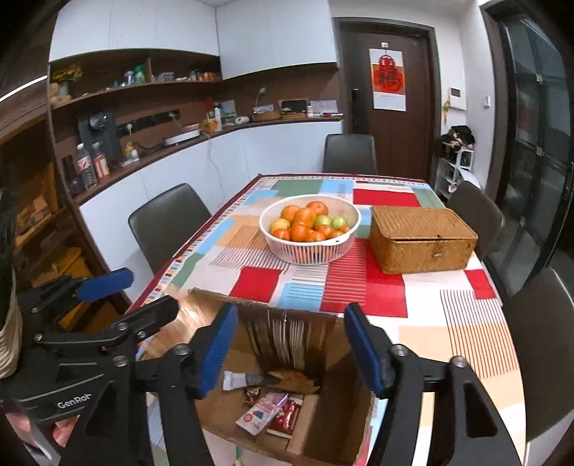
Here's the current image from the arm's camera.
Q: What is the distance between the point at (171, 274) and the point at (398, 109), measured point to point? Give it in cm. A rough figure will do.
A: 231 cm
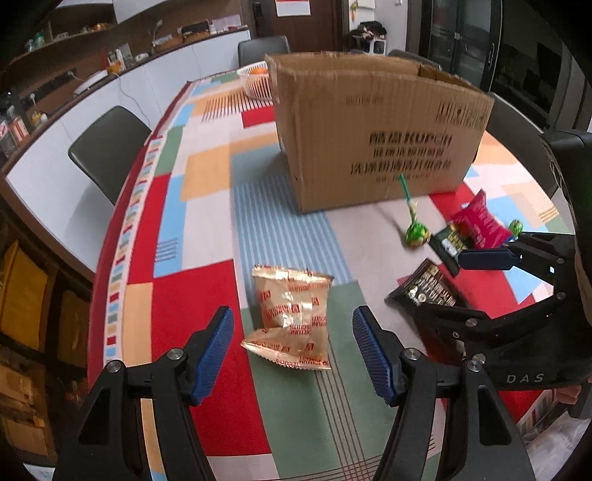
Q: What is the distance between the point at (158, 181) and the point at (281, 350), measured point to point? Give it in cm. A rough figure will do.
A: 33 cm
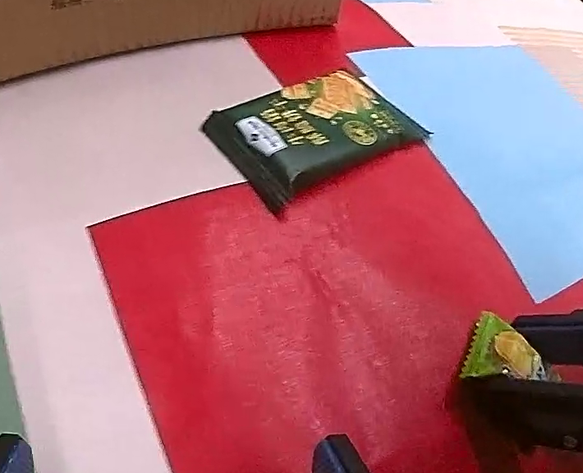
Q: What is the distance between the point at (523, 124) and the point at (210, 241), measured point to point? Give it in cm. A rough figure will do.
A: 19 cm
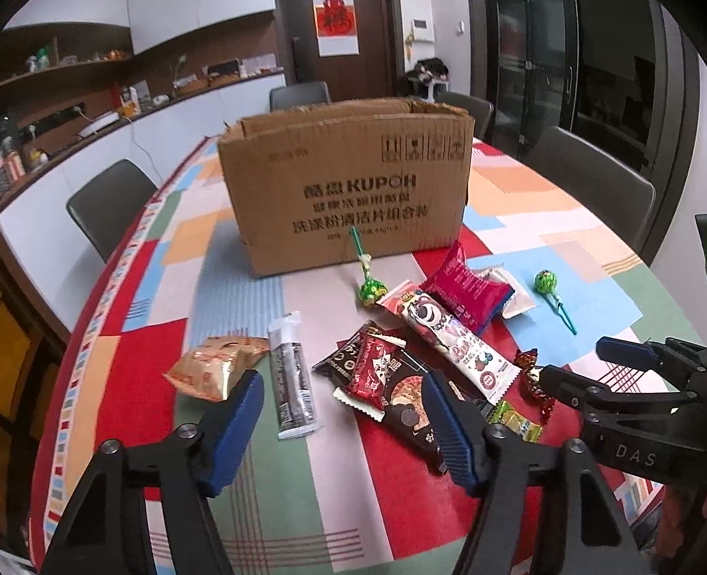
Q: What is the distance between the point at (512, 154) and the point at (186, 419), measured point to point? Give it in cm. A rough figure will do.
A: 209 cm
